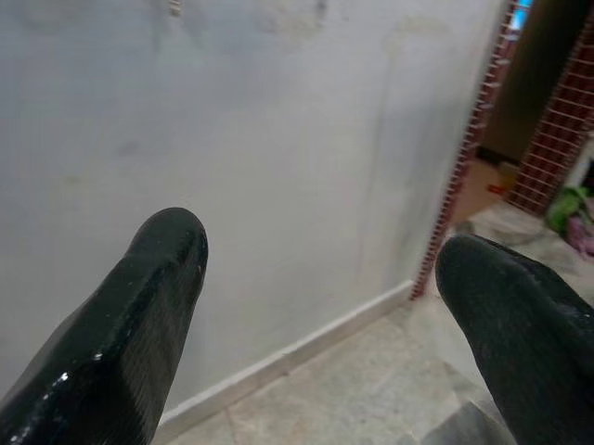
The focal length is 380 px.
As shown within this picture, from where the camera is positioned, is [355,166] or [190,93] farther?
[355,166]

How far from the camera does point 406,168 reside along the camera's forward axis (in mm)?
867

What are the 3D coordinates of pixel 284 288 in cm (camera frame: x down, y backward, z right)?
(14.2, -81.9, -3.4)

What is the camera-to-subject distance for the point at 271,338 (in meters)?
0.88

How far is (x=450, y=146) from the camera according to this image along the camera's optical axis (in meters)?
0.93

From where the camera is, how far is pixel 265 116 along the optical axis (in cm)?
57.1

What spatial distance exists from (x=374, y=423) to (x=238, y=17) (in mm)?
877

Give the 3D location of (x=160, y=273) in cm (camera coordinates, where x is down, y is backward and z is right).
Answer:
(0.9, -7.0, -2.6)

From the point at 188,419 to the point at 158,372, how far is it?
2.903 feet

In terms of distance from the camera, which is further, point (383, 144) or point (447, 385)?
point (447, 385)

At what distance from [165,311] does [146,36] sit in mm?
445

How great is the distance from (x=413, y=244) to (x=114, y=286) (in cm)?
105.7

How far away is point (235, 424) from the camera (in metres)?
0.86

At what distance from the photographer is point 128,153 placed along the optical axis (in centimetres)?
47.7

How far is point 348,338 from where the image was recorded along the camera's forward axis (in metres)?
1.07

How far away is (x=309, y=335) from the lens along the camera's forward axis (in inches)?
38.29

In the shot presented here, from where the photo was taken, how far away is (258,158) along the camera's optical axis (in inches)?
23.72

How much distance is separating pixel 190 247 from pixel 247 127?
501 mm

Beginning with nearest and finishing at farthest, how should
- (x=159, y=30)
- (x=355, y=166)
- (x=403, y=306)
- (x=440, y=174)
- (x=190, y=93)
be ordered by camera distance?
(x=159, y=30) < (x=190, y=93) < (x=355, y=166) < (x=440, y=174) < (x=403, y=306)

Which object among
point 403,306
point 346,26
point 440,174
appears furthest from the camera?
point 403,306

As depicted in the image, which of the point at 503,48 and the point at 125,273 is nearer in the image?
the point at 125,273

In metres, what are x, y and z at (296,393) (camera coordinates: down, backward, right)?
(0.421, -0.927, -0.009)

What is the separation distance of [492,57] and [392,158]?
32.3cm
